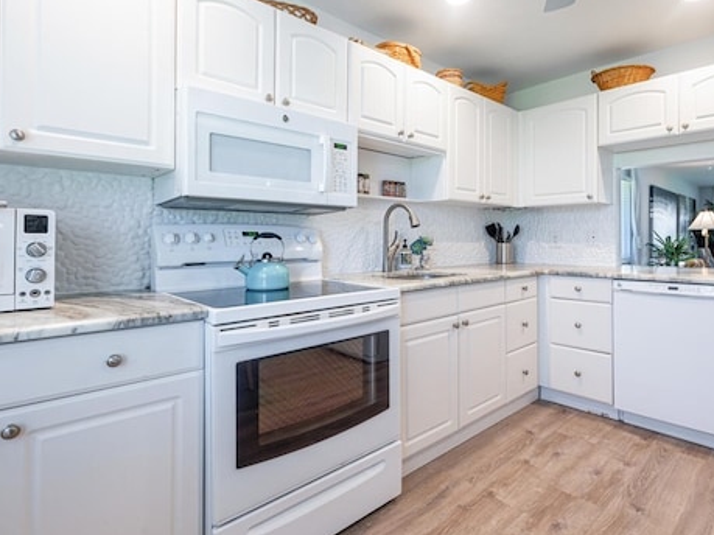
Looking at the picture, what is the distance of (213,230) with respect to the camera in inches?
80.6

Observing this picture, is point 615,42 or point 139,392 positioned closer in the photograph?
point 139,392

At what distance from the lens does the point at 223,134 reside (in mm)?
1733

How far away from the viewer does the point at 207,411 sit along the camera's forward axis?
4.59 ft

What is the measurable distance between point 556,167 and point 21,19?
118 inches

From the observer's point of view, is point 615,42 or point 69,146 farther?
point 615,42

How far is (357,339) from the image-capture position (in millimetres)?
1724

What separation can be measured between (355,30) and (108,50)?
5.27 ft

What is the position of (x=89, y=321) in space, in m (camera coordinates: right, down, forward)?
(-0.69, 0.14, 1.21)

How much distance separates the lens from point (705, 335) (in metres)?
2.15

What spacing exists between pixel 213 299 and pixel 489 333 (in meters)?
1.56

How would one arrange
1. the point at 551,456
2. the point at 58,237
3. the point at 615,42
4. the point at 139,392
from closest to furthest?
the point at 139,392
the point at 58,237
the point at 551,456
the point at 615,42

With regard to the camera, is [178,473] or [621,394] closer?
[178,473]

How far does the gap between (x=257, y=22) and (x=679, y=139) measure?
2615 millimetres

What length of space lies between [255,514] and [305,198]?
3.99 ft

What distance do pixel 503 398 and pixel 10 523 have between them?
7.50 ft

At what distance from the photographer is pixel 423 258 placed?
9.74 ft

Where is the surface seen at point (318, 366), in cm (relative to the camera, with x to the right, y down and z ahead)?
(-13, 36, 159)

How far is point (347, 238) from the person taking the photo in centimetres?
264

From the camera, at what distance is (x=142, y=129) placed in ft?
5.39

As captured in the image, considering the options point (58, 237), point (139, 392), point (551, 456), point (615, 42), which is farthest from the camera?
point (615, 42)

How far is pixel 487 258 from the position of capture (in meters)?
3.64

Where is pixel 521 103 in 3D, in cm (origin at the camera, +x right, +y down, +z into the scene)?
(143, -141, 364)
